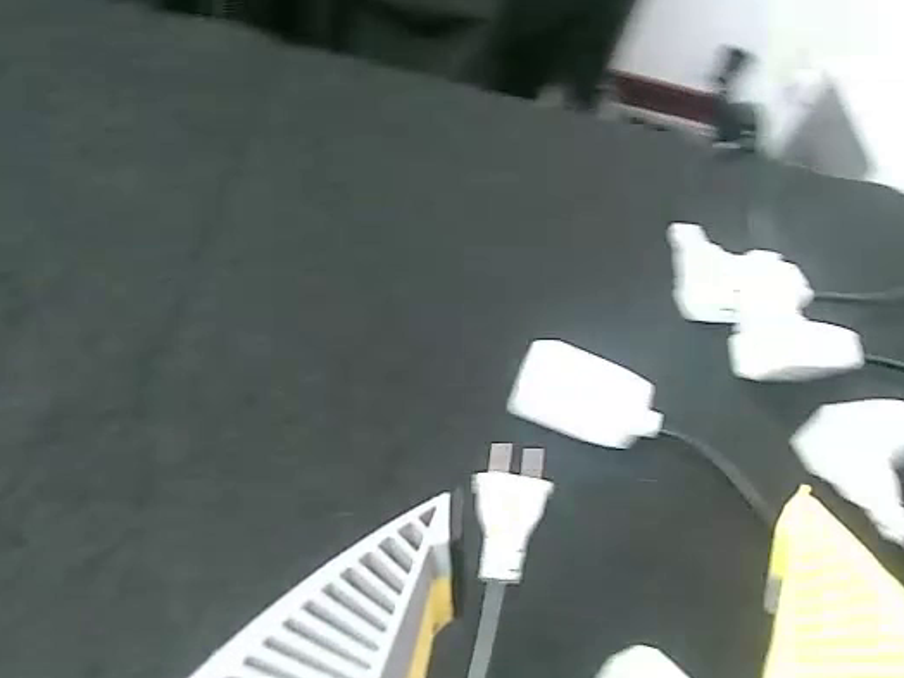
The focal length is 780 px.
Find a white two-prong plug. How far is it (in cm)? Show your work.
Pixel: (509, 499)
Endpoints: (478, 513), (542, 513)
Size in the image = 542 − 478 = 64 px
True size ≈ 2.4 cm
Distance from the camera = focal length × true size / size in the image = 780 × 2.4 / 64 = 29.2 cm
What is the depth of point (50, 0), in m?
0.40
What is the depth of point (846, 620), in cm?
9.6
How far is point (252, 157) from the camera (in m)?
0.37
